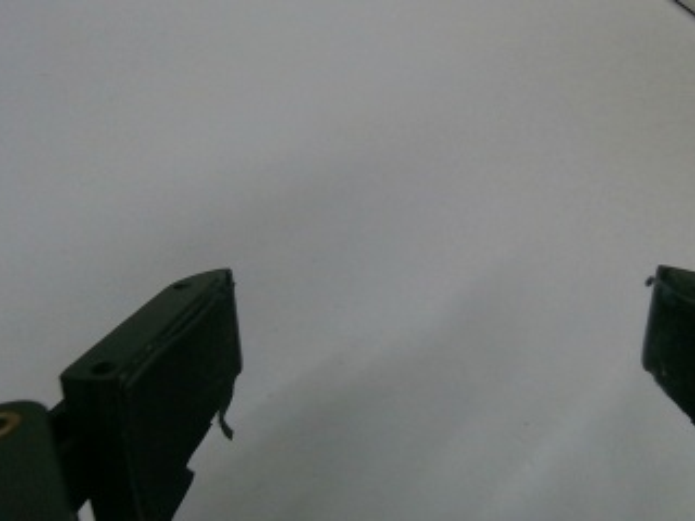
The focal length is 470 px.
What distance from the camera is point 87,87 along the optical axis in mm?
204

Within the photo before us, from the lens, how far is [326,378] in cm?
13.5

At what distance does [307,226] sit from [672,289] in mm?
114

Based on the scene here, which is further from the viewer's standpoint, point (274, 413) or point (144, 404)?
point (274, 413)

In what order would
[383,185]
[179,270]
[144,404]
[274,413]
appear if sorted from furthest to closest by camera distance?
[383,185], [179,270], [274,413], [144,404]

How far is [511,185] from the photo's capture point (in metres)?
0.177

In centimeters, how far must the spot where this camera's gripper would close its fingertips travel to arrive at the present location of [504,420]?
4.7

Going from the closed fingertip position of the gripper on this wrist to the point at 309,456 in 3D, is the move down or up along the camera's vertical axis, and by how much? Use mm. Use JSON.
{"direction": "down", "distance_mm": 43}

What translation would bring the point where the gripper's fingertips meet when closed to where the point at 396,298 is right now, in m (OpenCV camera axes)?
(-0.005, 0.005, 0.037)

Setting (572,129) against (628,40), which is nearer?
(572,129)

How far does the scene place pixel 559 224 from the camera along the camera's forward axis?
0.548 ft

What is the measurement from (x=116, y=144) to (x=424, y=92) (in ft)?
0.418

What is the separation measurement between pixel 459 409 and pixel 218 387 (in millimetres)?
73

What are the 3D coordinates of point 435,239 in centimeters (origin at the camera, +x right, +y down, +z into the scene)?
(3.1, -0.7, 16.2)

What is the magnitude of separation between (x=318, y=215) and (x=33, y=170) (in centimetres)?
10.3

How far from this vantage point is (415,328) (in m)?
0.143

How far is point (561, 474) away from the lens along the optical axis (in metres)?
0.120

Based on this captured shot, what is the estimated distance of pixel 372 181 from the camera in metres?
0.178

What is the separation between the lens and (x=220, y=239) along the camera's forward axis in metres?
0.162

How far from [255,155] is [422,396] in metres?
0.110

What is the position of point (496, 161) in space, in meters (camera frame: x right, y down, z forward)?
(0.060, -0.040, 0.185)

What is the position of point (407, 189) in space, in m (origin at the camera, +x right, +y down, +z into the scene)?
(0.023, -0.026, 0.175)

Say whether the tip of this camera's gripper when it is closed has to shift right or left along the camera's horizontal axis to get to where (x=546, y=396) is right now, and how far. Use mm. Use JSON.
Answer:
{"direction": "right", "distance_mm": 37}

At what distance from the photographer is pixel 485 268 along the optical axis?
0.156 metres

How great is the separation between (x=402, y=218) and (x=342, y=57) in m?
0.099

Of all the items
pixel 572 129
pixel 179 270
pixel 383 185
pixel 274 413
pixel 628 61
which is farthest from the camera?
pixel 628 61

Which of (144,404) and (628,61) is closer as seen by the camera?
(144,404)
